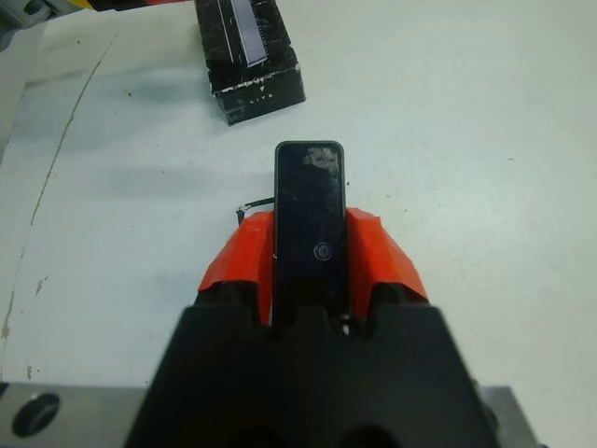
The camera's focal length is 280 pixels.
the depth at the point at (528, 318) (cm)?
12.5 centimeters
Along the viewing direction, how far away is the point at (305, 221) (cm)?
10.9 centimeters
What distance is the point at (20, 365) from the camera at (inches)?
6.1 inches
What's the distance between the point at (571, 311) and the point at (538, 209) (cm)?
5.0 centimeters
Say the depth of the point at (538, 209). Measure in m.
0.139 meters
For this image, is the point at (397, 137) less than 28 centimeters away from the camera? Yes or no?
yes
